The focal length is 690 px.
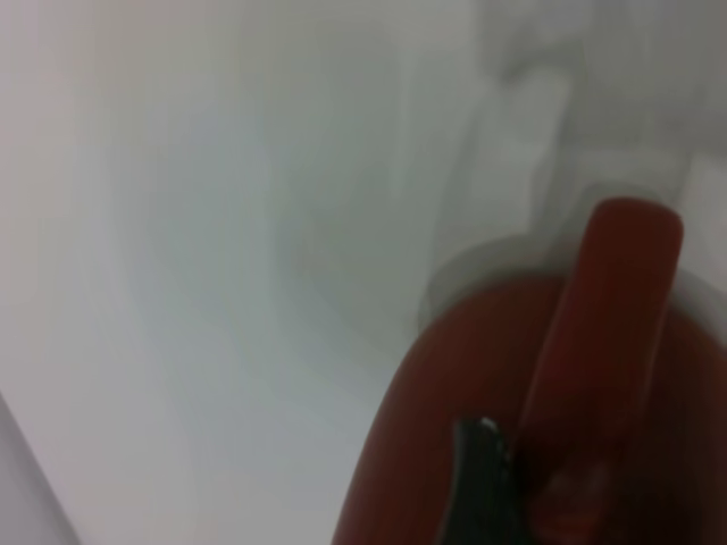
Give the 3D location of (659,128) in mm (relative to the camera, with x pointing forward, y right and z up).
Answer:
(124, 54, 27)

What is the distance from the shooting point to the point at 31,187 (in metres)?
0.207

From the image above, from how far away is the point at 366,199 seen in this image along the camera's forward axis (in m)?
0.160

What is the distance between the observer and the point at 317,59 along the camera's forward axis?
0.462 ft

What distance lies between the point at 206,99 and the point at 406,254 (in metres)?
0.059

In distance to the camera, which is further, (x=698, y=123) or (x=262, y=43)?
(x=262, y=43)

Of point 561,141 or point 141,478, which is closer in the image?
point 561,141

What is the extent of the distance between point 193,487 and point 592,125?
0.240 metres

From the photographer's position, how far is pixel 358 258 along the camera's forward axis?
0.571ft

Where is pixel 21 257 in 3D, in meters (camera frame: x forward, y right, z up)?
(0.234, -0.113, 0.007)

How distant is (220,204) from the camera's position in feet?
0.591

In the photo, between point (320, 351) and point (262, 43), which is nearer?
point (262, 43)

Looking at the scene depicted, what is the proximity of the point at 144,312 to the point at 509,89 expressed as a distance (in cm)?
14.7

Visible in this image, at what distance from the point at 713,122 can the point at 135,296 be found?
6.77 inches

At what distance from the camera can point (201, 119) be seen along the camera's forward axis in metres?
0.163

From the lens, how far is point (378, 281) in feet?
0.580

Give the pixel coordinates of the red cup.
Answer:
[471, 352]

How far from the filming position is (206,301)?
211 mm
